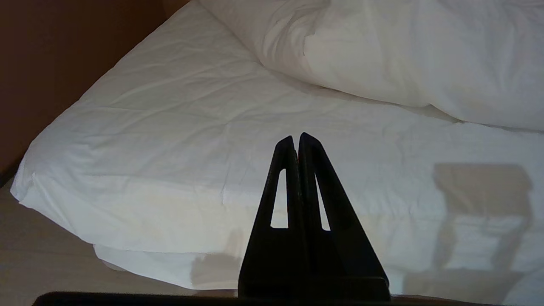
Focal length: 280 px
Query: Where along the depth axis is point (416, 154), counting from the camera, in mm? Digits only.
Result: 464
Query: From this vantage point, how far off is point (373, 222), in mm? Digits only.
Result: 436
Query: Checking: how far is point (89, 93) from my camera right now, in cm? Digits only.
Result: 60.2
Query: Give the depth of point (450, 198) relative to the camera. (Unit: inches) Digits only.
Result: 16.6
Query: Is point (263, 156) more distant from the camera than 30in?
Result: no
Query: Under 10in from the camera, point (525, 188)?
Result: no
